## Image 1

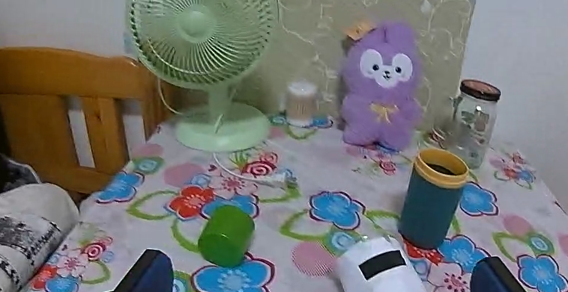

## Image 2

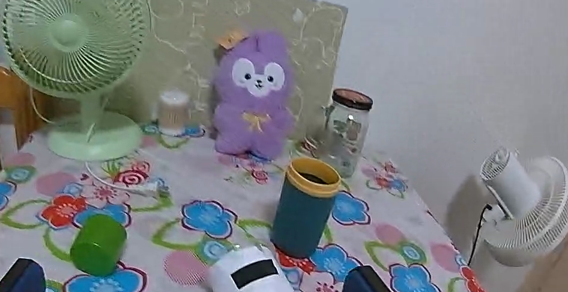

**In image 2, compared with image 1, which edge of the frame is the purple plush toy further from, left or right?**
Right

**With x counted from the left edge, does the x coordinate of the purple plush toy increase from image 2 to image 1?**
Yes

